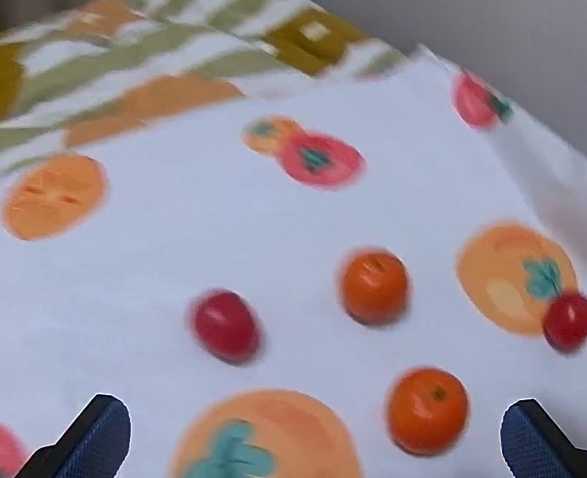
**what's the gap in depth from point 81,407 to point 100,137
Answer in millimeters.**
About 419 millimeters

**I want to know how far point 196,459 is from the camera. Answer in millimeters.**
About 180 millimeters

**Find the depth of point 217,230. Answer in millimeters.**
About 270 millimeters

